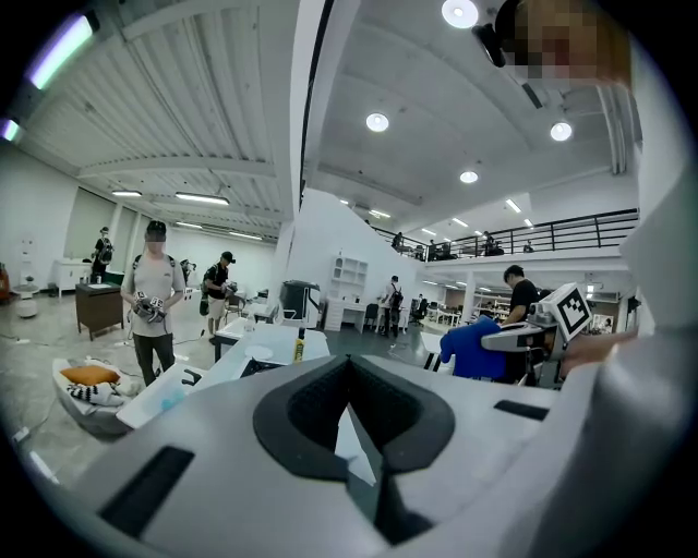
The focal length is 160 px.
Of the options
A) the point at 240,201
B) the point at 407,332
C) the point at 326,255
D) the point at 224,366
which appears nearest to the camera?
the point at 224,366

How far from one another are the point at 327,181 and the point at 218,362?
8006 millimetres

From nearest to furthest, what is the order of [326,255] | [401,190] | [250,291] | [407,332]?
[326,255] → [407,332] → [250,291] → [401,190]

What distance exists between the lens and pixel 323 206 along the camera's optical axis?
4.245 metres

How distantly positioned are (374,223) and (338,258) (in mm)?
5551

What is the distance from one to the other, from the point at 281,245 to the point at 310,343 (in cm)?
261.6

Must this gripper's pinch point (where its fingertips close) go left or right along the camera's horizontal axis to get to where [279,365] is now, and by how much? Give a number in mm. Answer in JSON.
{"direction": "left", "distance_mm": 288}

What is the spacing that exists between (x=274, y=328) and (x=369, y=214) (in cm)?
870.7

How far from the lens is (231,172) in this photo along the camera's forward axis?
5.520 feet

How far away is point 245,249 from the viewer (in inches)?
214.14

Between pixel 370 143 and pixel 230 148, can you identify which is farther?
pixel 370 143

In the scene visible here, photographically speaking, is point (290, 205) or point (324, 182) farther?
point (324, 182)

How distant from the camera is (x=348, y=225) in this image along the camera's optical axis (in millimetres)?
4444

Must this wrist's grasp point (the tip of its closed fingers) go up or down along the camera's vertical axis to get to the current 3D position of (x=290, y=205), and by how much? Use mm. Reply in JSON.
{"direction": "up", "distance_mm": 1245}

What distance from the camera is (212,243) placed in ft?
16.576

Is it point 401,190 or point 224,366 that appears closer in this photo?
point 224,366

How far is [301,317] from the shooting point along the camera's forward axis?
2872mm

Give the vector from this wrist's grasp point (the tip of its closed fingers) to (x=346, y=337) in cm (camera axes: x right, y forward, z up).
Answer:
(-0.9, 349.2, -134.0)

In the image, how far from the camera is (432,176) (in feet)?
17.485

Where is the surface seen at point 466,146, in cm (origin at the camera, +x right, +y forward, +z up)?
(357.4, 347.6, 387.9)

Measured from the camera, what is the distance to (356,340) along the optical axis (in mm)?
3486

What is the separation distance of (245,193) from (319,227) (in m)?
1.941

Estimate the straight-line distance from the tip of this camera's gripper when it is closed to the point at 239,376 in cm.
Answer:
61.4

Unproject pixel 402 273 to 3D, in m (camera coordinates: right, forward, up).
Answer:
(1.771, 4.976, 0.102)

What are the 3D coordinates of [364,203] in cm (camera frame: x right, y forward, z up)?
(99.4, 837.8, 393.9)

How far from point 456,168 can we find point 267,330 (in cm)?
697.9

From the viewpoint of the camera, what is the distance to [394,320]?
4.455 m
